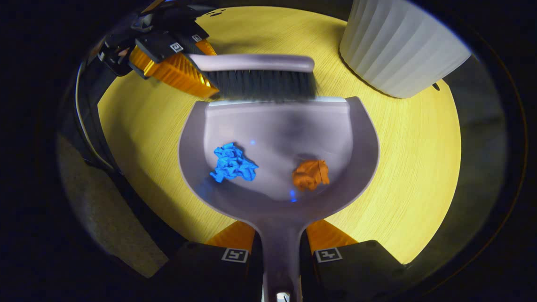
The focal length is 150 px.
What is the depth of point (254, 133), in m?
0.17
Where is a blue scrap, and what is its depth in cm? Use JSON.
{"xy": [234, 165], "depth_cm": 15.9}
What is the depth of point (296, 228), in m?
0.10
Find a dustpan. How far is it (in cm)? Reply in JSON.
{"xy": [288, 132], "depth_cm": 16.9}
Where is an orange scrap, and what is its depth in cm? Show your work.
Pixel: (309, 175)
Endpoints: (292, 176), (327, 173)
Size in pixels = √((327 - 292)² + (176 - 173)²) = 35 px
Actual size ≈ 3.7 cm
Depth = focal length × actual size / size in pixels = 150 × 3.7 / 35 = 15.9 cm
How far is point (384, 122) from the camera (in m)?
0.19
